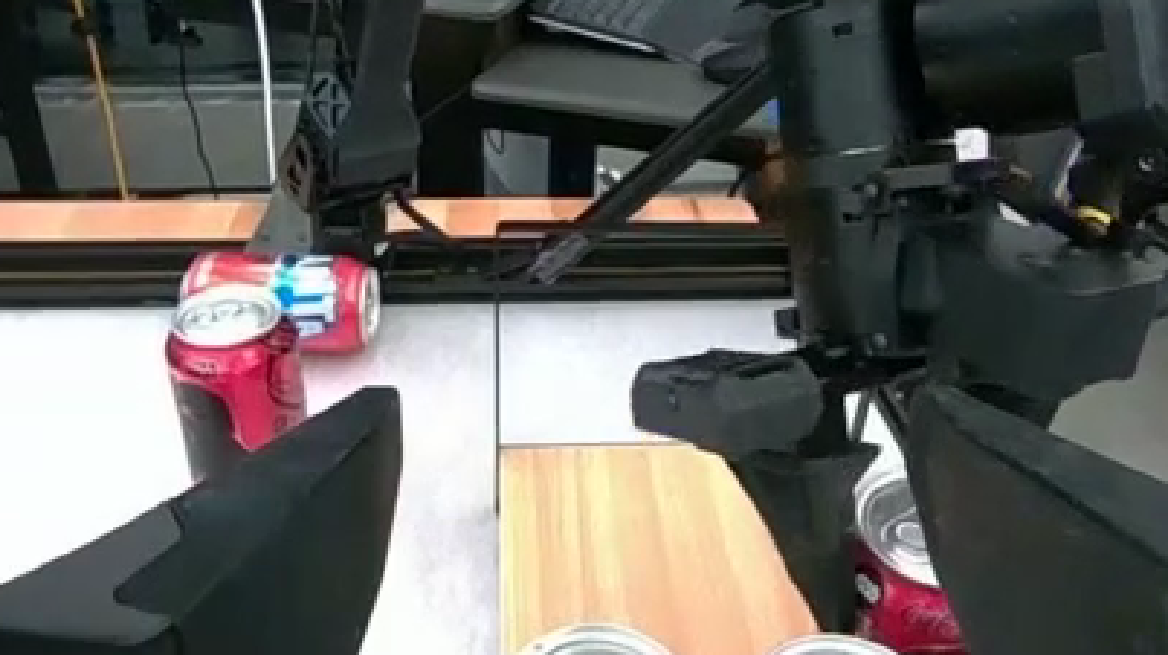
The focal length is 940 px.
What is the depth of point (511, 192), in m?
1.027
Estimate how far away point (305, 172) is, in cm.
66.5
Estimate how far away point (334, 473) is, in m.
0.083
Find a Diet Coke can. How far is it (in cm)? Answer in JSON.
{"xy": [905, 618], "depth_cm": 31.9}
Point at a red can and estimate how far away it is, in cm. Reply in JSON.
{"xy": [236, 366], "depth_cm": 45.8}
